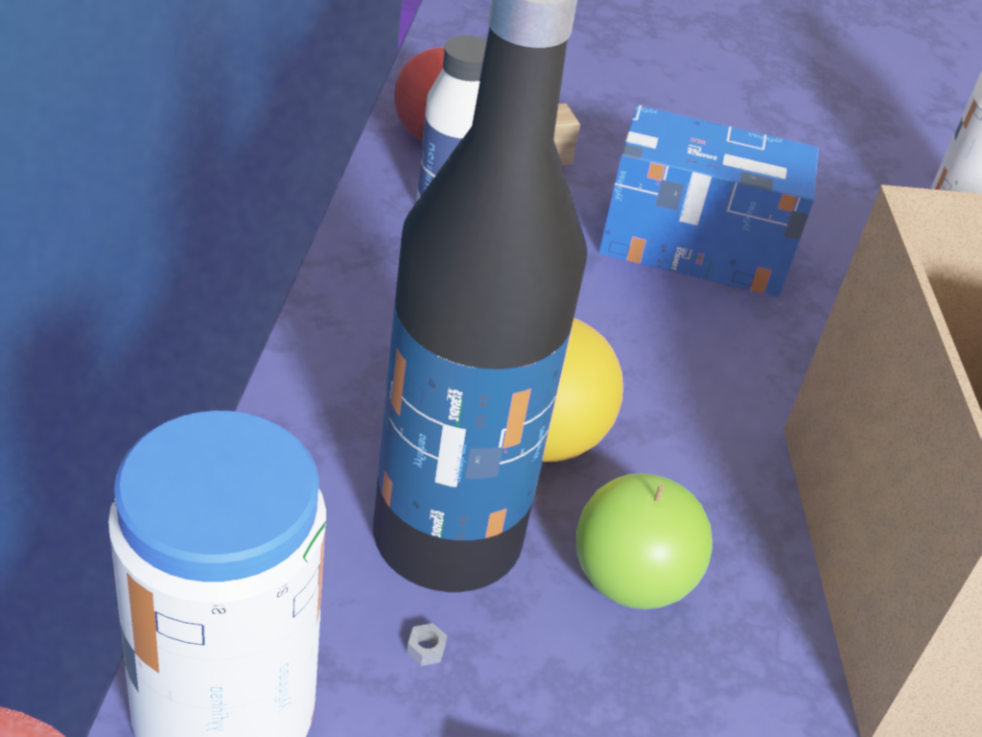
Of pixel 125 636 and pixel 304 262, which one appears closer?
pixel 125 636

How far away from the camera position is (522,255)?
0.513 metres

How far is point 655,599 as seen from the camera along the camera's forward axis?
624 millimetres

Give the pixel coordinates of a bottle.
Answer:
(482, 320)

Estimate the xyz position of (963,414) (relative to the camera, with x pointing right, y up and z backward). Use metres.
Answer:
(0.189, -0.018, -0.536)

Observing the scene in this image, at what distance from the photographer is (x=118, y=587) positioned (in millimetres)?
495

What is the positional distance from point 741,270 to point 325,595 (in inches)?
13.70

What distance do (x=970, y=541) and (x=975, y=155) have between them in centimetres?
38.1

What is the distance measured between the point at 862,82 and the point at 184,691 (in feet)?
2.481

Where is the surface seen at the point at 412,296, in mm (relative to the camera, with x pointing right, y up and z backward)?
(-31, 29, -538)

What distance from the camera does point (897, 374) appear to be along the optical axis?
604 mm

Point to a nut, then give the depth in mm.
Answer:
(427, 635), 622 mm

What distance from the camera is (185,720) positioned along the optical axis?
1.708 feet

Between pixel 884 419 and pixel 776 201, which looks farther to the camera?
pixel 776 201

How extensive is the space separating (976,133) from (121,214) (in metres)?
0.565

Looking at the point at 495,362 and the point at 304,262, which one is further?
the point at 304,262

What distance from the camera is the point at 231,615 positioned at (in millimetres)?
474

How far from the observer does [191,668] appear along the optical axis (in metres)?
0.495

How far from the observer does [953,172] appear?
84.7cm
